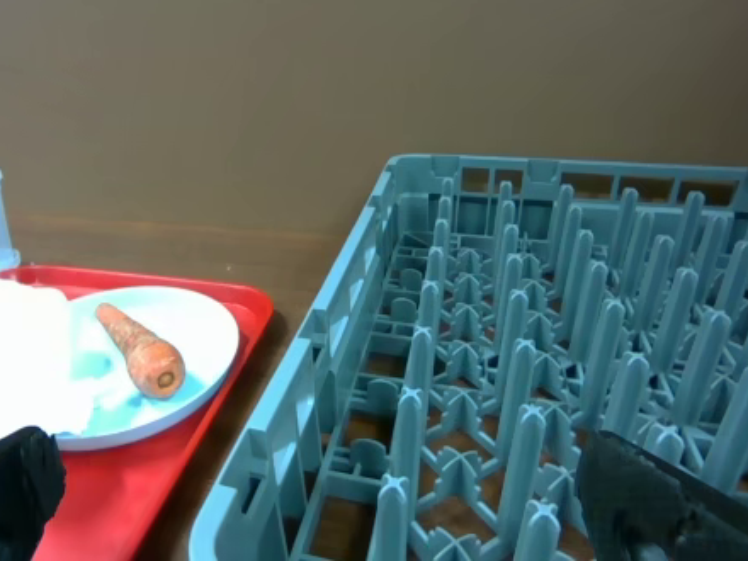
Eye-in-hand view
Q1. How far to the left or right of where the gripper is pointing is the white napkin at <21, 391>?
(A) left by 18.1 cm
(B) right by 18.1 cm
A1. (A) left by 18.1 cm

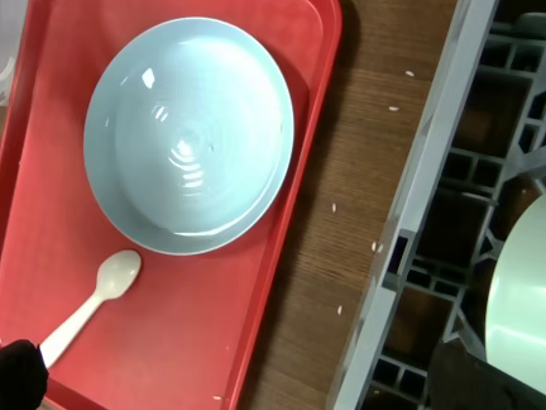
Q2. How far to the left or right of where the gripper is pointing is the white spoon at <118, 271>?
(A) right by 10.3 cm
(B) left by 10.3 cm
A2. (B) left by 10.3 cm

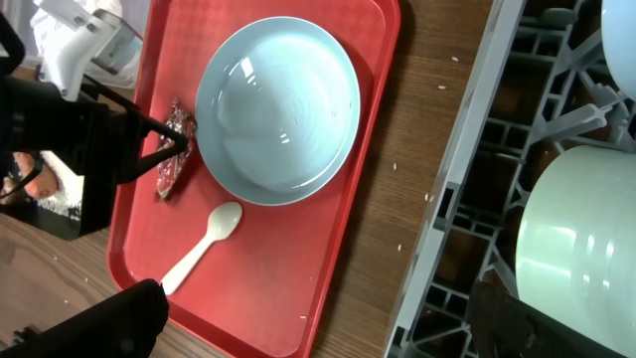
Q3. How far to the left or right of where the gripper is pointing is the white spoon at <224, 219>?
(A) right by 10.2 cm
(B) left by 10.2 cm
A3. (B) left by 10.2 cm

